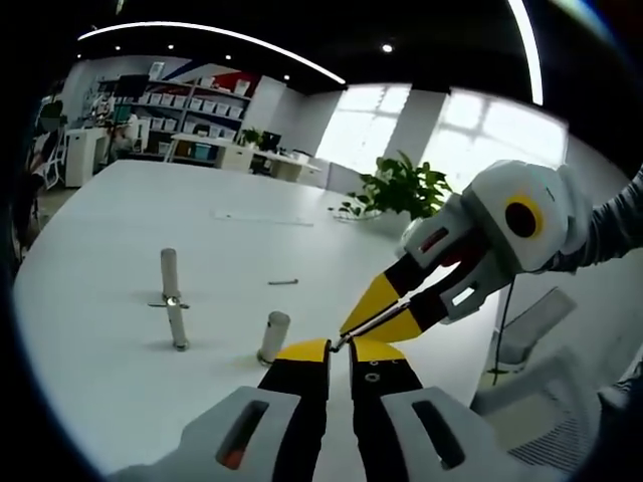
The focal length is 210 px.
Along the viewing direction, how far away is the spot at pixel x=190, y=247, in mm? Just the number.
301
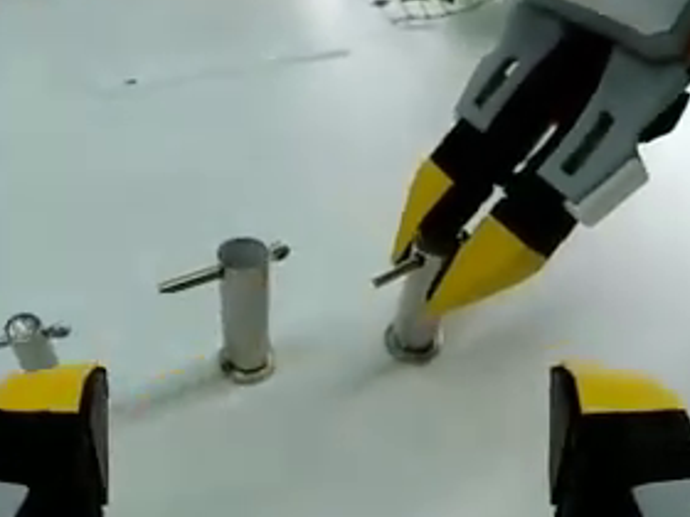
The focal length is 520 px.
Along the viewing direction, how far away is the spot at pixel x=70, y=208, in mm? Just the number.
294
